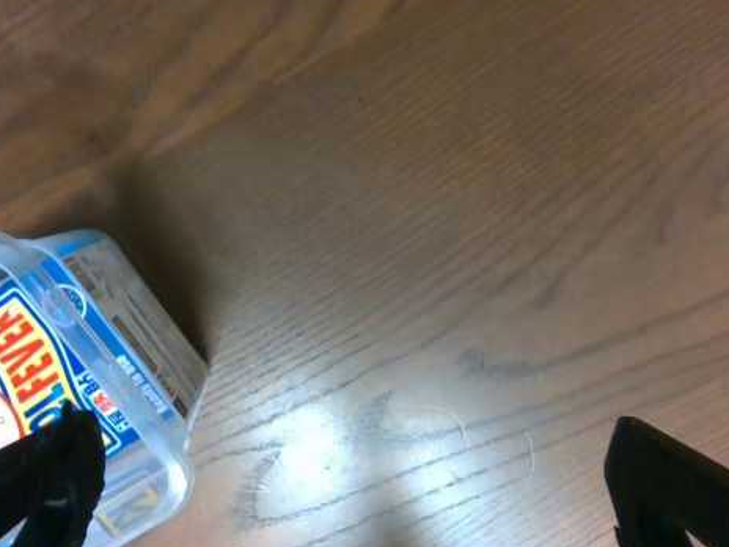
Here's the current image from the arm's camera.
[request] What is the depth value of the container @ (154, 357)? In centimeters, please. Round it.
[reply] 23
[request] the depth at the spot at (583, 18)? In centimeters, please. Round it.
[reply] 26
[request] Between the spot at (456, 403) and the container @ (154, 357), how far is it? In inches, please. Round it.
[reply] 7
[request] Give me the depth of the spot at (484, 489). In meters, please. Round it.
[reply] 0.33
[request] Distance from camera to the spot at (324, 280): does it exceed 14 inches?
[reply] Nope.
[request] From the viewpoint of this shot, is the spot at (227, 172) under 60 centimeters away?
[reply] Yep.
